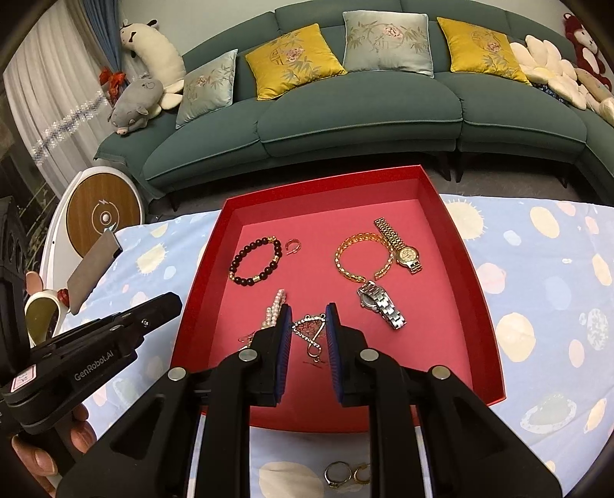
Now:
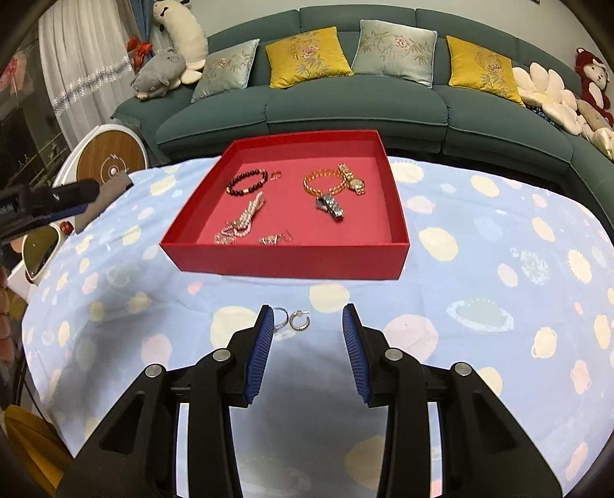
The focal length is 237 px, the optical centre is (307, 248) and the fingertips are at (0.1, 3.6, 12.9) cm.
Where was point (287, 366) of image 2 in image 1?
out of view
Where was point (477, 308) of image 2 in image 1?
[547, 408]
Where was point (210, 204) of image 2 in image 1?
[215, 296]
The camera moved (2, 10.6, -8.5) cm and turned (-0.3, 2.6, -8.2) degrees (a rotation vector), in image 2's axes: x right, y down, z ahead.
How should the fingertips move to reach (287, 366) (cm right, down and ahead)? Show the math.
In image 1: out of view, so can't triangulate
Depth by eye ≈ 17.0 cm
Right of the camera ≈ -1.6 cm
Down from the camera ≈ 9.4 cm
Offset = (right, down, depth) - fingertips = (-1.6, 9.4, 17.0) - (0.1, 3.6, 12.9) = (-1.7, 5.8, 4.1) cm
Would closing now pinch that exact spot? no
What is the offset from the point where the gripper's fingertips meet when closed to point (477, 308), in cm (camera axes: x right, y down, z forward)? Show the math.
In image 1: (547, 408)
Lens distortion: too large to triangulate
Depth by eye ≈ 17.2 cm
Right of the camera ≈ 15.7 cm
Down from the camera ≈ 5.6 cm
Offset = (right, down, depth) - fingertips = (15.7, 5.6, 17.2) - (0.1, 3.6, 12.9) = (15.6, 2.0, 4.3) cm
Would closing now pinch that exact spot? no
